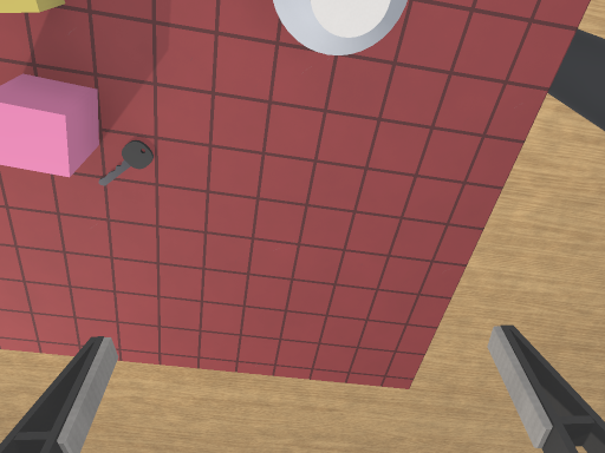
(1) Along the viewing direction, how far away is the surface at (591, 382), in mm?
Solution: It's about 1728mm away.
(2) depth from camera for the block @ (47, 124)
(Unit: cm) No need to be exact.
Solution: It's about 29cm away.
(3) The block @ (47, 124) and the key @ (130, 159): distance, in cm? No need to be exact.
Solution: Roughly 8cm in a straight line.
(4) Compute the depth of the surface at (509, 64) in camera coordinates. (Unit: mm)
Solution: 326mm or so.
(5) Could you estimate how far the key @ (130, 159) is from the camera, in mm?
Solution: Its depth is about 362mm.
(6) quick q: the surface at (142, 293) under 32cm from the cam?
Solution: No
